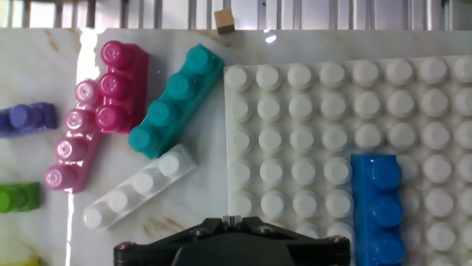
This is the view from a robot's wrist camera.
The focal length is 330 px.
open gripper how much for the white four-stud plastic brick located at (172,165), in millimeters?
29 millimeters
